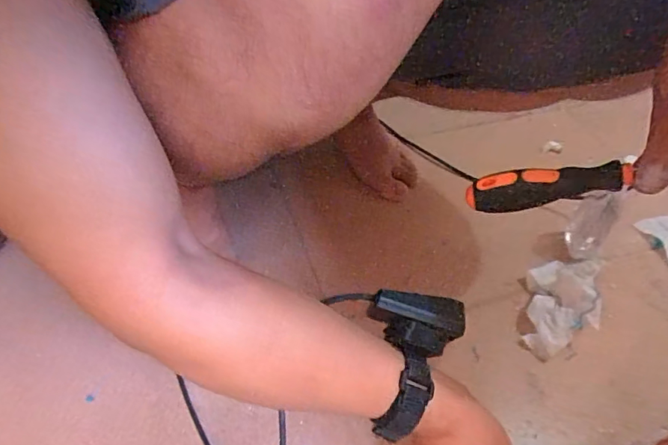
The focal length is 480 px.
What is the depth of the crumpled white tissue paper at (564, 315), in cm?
52.0
